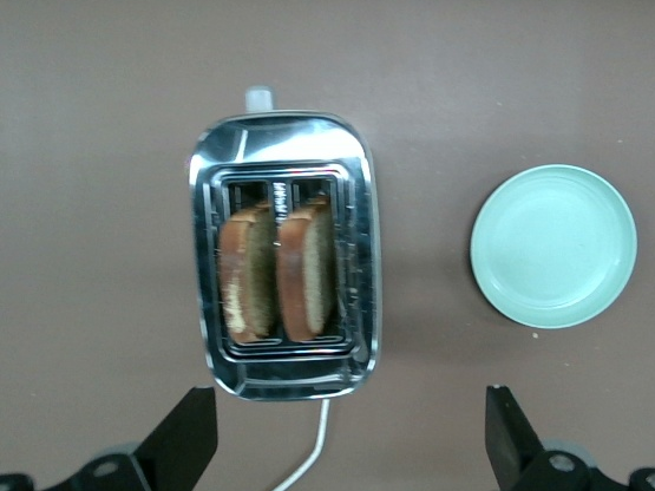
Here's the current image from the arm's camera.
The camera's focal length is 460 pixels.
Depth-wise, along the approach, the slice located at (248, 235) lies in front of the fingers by 19.5 centimeters.
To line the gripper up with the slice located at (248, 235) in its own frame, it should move 9.4 centimeters to the left and 3.6 centimeters up.
